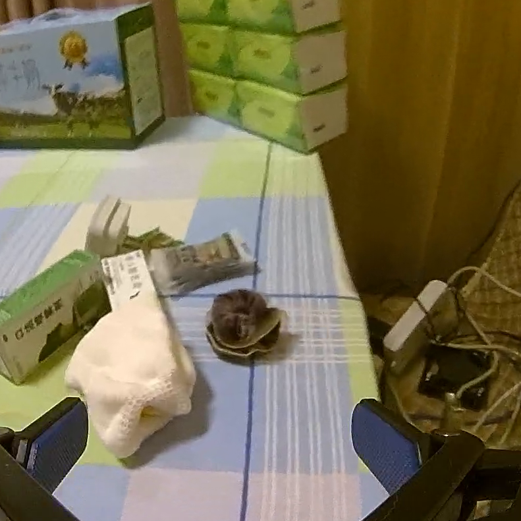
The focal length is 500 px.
(1) To drag the white sock near (132, 367) across to the silvery packet near (205, 261), does it go up or down in the image?
Solution: up
(2) In the photo, is the white sock near (132, 367) right or left of the dark scrunchie near (242, 323)?
Solution: left
(3) Toward which side of the frame must the green box near (43, 314) be moved to get to the dark scrunchie near (242, 323)? Say left or right.
Solution: right
